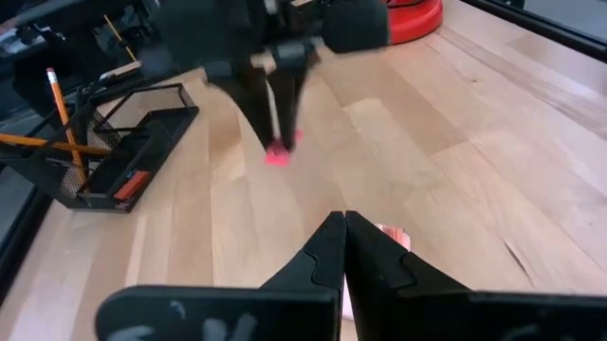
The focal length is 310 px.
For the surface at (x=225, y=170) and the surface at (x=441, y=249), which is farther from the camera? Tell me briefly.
The surface at (x=225, y=170), by depth.
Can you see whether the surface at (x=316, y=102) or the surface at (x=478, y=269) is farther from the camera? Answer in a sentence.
The farther one is the surface at (x=316, y=102).
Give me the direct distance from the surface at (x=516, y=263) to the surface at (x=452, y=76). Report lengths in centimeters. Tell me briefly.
About 25.6 centimetres, straight-line.
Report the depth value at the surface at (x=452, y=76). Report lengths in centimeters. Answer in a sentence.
It's roughly 38.9 centimetres from the lens.
